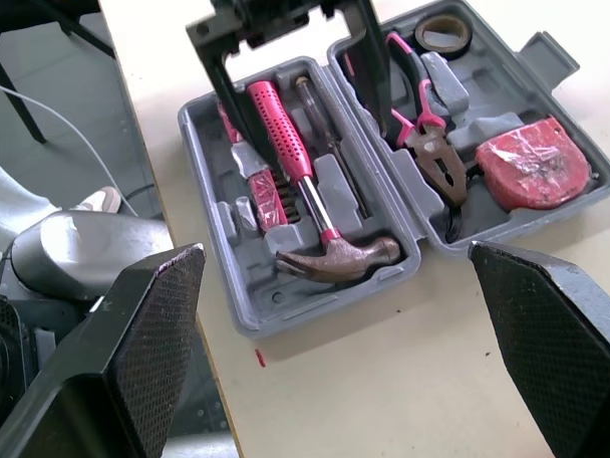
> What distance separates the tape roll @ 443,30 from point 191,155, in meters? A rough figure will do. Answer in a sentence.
A straight line from the tape roll @ 443,30 to point 191,155 would be 0.23 m long.
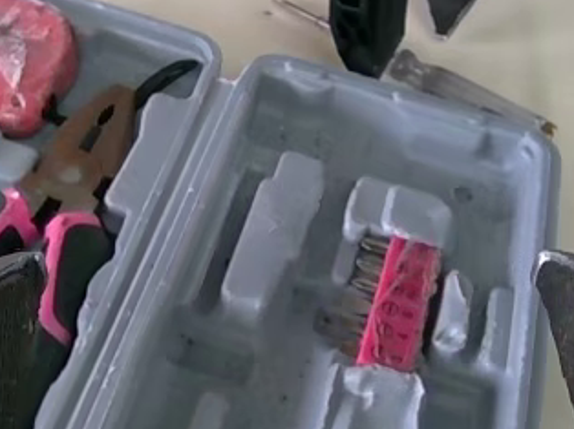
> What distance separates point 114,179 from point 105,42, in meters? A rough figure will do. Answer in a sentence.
A straight line from point 114,179 to point 105,42 would be 0.07 m long.
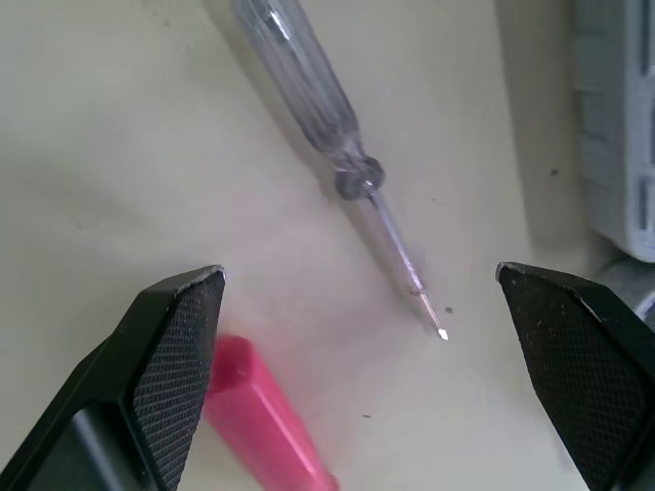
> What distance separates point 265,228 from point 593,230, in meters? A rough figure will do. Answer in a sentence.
A straight line from point 265,228 to point 593,230 would be 0.10 m long.
